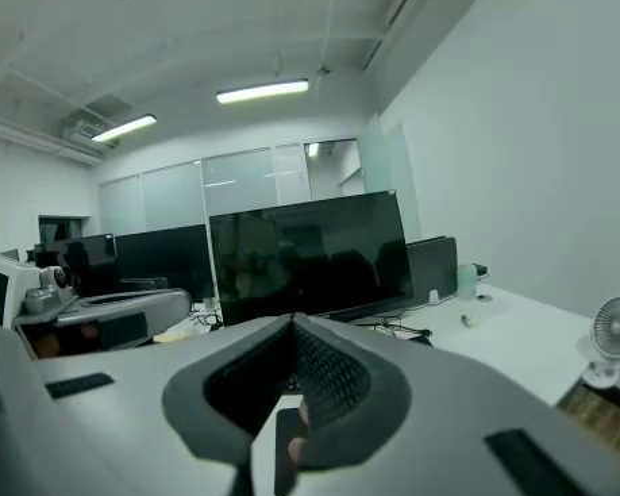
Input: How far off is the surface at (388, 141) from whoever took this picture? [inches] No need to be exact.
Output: 92 in
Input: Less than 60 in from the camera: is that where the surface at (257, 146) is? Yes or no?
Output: No
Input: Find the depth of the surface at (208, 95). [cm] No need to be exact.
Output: 245 cm
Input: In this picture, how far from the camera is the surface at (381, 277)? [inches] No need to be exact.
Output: 25 in
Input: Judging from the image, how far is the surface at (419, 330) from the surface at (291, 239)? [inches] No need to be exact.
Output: 20 in
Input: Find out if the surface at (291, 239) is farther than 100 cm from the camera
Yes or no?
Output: No
